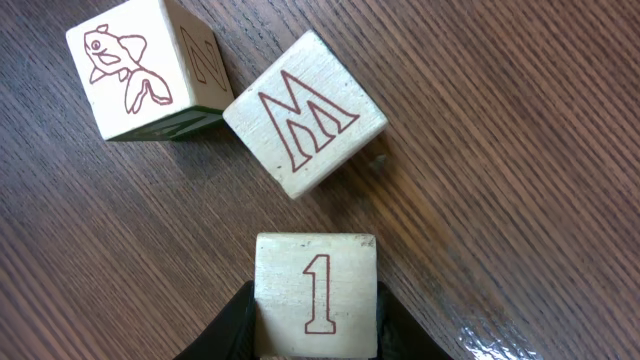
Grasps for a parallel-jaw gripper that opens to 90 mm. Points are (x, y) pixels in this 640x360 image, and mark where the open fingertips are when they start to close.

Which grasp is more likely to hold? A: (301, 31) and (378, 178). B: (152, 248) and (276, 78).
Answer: A

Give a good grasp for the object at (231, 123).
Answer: [[245, 207], [390, 17]]

